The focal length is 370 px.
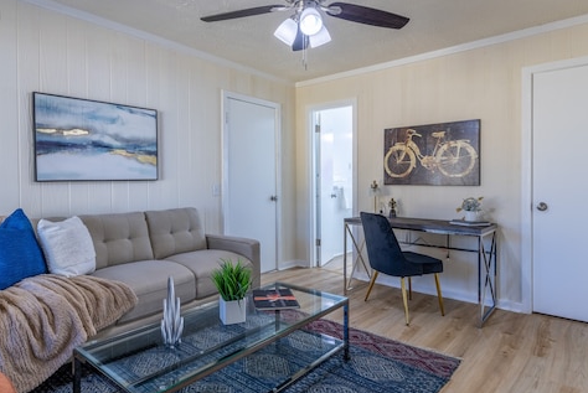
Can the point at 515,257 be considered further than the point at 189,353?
Yes

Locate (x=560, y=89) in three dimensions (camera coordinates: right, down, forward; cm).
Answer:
(209, -85, 299)

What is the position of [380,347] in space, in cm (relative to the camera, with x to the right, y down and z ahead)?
(57, 100, 252)

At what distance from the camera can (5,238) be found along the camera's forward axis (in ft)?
6.62

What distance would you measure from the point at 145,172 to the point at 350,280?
2.30m

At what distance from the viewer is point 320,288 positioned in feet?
12.7

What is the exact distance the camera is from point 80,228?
2.40 metres

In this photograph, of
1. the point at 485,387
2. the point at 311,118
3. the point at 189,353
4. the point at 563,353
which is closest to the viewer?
the point at 189,353

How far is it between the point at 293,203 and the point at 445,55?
2.37m

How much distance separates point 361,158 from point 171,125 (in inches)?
80.7

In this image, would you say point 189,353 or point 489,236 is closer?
point 189,353

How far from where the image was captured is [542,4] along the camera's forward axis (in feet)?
8.67

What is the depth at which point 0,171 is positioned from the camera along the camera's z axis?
7.57ft

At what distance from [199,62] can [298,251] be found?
256cm

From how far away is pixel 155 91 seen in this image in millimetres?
3170

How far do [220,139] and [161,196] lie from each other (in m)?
0.88

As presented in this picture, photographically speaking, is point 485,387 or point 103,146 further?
point 103,146

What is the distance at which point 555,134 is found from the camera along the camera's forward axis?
3028 millimetres

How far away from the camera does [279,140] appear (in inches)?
176

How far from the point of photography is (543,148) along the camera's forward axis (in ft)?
10.1

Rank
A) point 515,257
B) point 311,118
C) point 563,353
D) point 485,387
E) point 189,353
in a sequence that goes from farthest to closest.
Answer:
point 311,118 > point 515,257 > point 563,353 > point 485,387 > point 189,353

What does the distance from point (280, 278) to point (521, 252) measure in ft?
7.64

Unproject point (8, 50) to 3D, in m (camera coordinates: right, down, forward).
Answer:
(-1.89, -0.97, 2.30)
